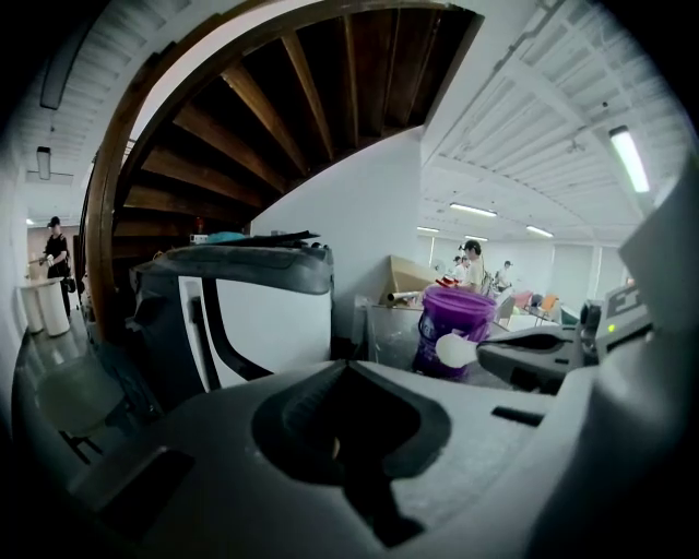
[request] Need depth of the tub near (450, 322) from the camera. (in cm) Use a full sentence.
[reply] The estimated depth of the tub near (450, 322) from the camera is 27.8 cm.
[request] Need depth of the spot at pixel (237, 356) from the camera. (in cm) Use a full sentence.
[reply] The estimated depth of the spot at pixel (237, 356) from the camera is 34.1 cm.
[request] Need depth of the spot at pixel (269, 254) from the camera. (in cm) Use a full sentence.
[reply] The estimated depth of the spot at pixel (269, 254) from the camera is 38.5 cm.
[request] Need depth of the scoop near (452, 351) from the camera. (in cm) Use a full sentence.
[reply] The estimated depth of the scoop near (452, 351) from the camera is 17.8 cm.
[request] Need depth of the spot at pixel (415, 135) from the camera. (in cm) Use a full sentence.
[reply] The estimated depth of the spot at pixel (415, 135) from the camera is 131.4 cm.
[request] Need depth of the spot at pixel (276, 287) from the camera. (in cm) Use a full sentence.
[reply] The estimated depth of the spot at pixel (276, 287) from the camera is 35.0 cm.
